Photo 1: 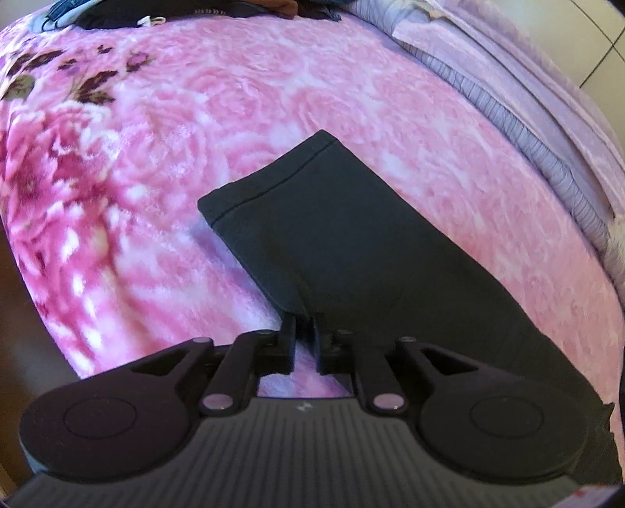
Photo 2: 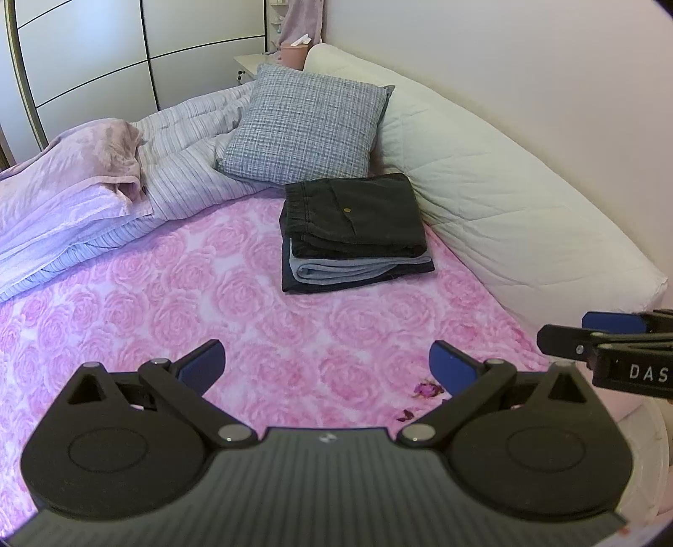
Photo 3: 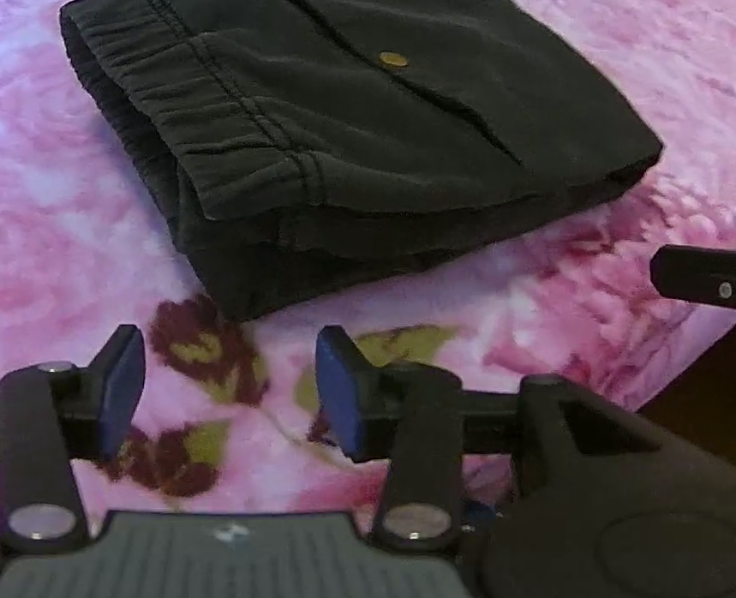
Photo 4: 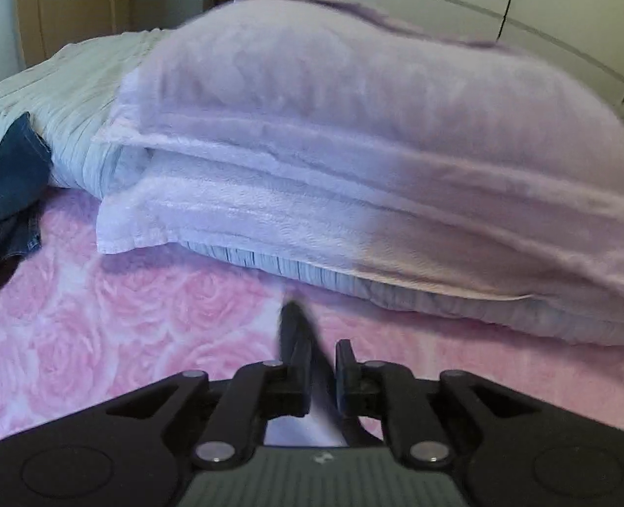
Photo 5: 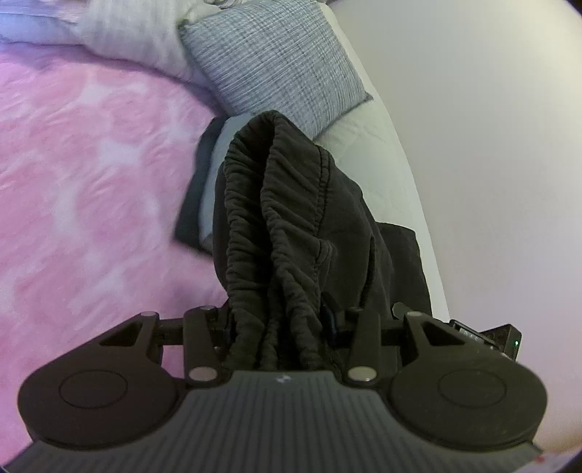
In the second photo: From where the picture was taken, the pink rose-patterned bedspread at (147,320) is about 0.596 meters away.
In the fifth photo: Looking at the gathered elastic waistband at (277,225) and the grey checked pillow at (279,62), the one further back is the grey checked pillow.
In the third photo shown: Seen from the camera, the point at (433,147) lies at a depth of 0.284 meters.
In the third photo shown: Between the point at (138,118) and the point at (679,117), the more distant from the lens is the point at (679,117).
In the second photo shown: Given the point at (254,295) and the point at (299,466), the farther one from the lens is the point at (254,295).
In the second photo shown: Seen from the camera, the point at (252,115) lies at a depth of 0.772 meters.
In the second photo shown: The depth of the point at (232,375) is 0.539 meters.
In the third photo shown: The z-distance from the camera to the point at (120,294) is 0.274 meters.
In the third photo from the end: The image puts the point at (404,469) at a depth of 0.079 meters.
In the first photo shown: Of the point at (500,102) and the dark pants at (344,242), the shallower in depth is the dark pants at (344,242).
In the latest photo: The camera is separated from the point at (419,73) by 0.787 meters.
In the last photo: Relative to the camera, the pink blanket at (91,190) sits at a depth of 0.312 meters.
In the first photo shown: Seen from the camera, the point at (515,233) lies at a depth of 0.367 meters.
